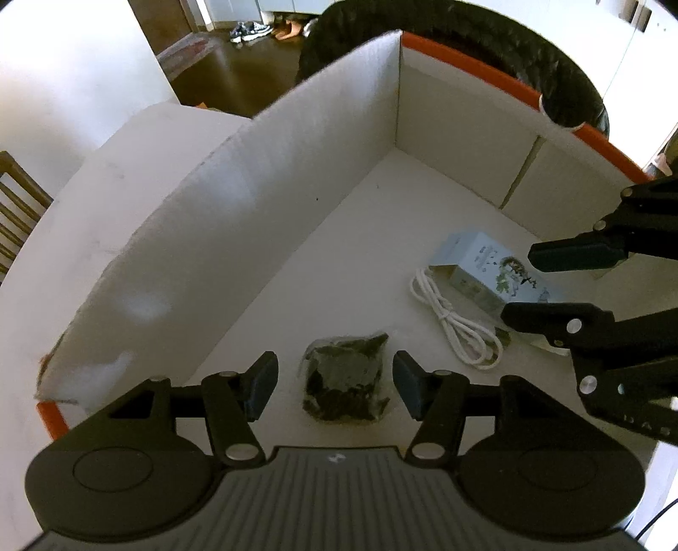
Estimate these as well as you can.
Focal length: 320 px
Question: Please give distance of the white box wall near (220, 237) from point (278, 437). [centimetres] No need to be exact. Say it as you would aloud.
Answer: Eleven centimetres

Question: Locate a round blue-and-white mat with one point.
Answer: No round blue-and-white mat in this image

